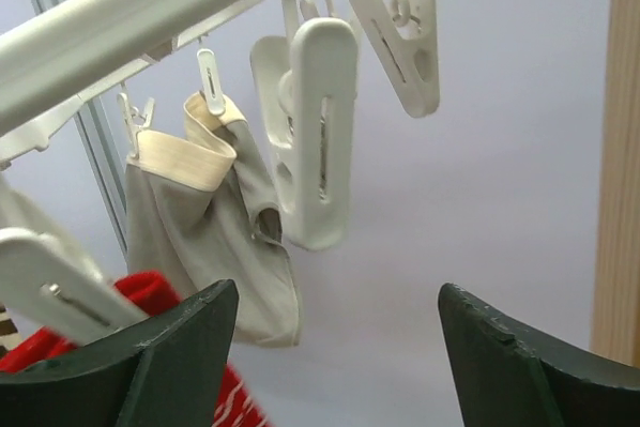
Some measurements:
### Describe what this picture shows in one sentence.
Two dark gripper fingers reach toward a white hanging rack with plastic clips, some of which hold fabric items, in front of a pale wall.

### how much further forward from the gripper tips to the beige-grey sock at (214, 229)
157 mm.

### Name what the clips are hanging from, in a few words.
A white drying rack

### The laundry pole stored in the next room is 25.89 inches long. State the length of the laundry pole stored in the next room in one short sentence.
The laundry pole is 25.89 inches long.

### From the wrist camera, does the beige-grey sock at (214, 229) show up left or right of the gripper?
Left.

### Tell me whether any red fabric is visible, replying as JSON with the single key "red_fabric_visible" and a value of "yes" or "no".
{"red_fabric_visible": "yes"}

